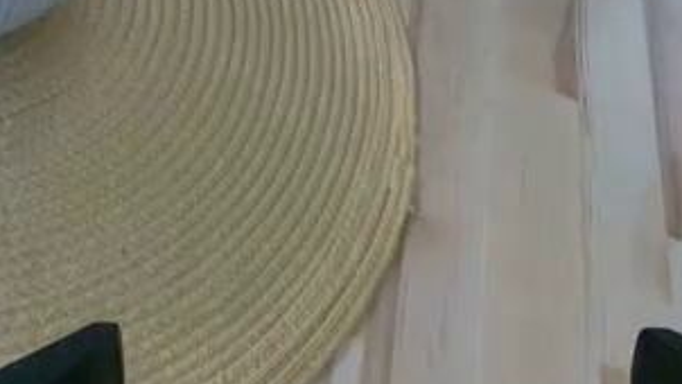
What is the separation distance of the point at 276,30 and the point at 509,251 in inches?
4.95

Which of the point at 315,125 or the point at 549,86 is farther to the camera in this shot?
the point at 549,86

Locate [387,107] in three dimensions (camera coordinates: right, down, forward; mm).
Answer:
(18, -33, 296)

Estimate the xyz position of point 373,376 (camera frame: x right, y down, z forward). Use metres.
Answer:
(0.011, 0.060, 0.236)

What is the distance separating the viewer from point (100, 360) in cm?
9.5

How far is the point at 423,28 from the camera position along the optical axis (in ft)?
1.08

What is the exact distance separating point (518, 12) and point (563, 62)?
0.108 feet

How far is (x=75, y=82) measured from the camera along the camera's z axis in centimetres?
24.7

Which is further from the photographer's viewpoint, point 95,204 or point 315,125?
point 315,125

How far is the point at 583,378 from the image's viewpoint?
0.27m

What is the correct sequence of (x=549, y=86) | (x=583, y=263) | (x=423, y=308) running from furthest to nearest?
(x=549, y=86) → (x=583, y=263) → (x=423, y=308)

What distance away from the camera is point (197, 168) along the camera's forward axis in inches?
9.78

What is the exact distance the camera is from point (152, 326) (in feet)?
0.71

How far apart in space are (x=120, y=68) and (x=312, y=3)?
9.0cm

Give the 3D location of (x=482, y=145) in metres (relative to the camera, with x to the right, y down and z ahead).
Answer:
(0.058, -0.019, 0.306)

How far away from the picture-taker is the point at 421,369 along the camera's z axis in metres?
0.24

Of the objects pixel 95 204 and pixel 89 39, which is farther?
pixel 89 39

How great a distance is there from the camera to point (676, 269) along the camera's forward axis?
0.31m

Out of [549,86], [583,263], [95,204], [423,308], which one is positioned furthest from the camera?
[549,86]

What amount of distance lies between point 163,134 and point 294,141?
0.05 meters

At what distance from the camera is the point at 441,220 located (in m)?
0.28

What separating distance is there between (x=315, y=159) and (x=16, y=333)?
0.12 m

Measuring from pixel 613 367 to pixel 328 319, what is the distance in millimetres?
116
